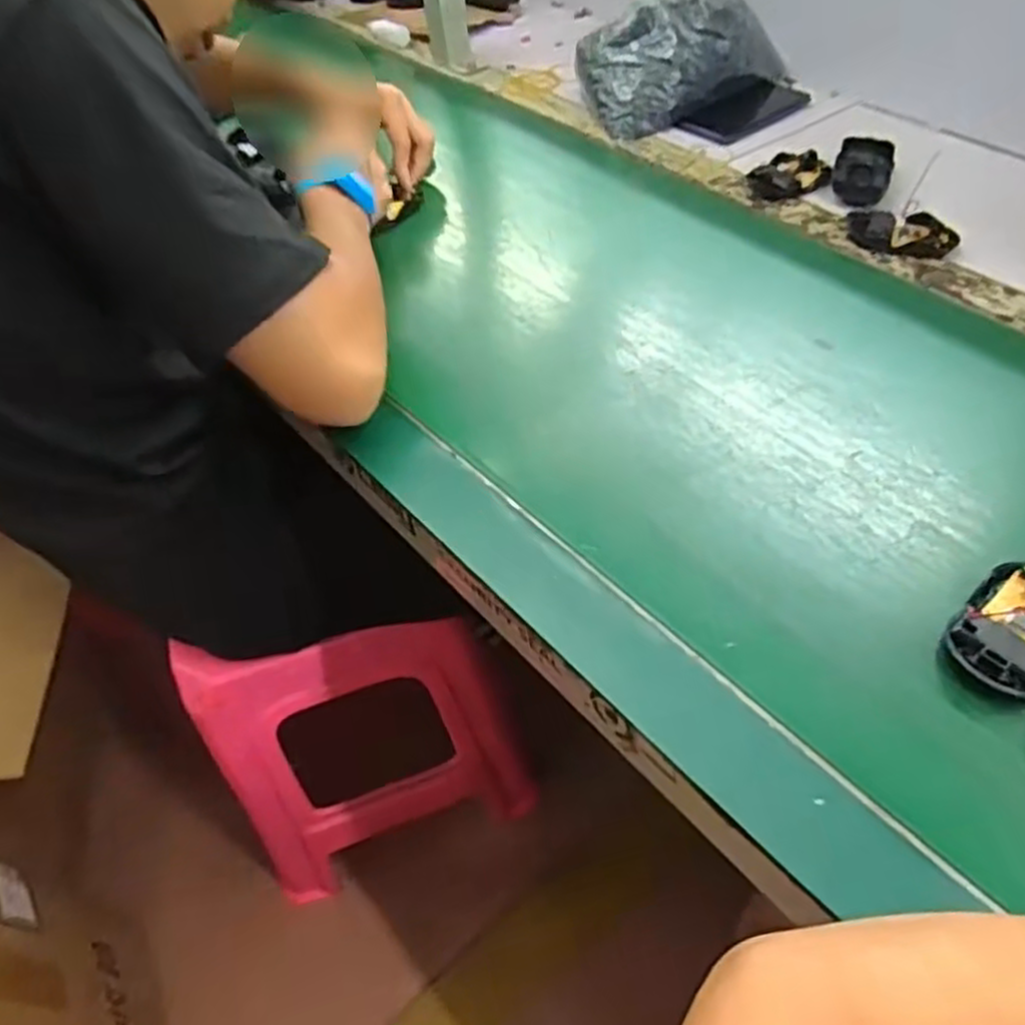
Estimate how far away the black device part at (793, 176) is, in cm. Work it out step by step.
Edges: (750, 196), (829, 163)
True span: about 8.4 cm
Apparent span = sqrt((829 - 750)^2 + (196 - 163)^2) = 86 px
Focal length: about 770 px
Distance from the camera = focal length * true span / apparent span = 770 * 8.4 / 86 = 75.2 cm
